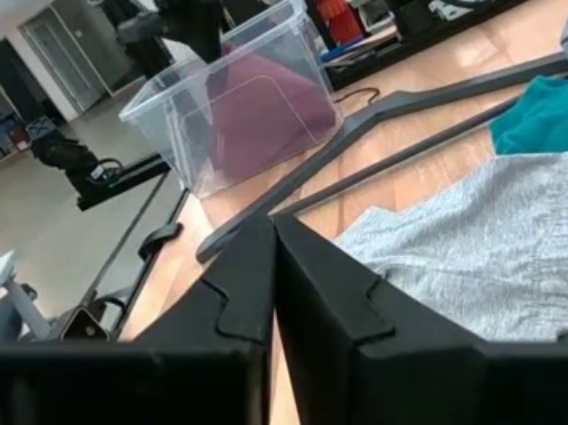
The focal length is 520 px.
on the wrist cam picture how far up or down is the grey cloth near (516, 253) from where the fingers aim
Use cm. 10 cm down
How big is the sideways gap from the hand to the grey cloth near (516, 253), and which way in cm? 16 cm to the right
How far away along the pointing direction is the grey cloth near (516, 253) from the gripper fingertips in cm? 16 cm
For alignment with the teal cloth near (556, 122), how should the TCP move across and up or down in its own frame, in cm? 23 cm to the right, then 6 cm down
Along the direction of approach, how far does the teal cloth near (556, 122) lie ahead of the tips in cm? 26 cm
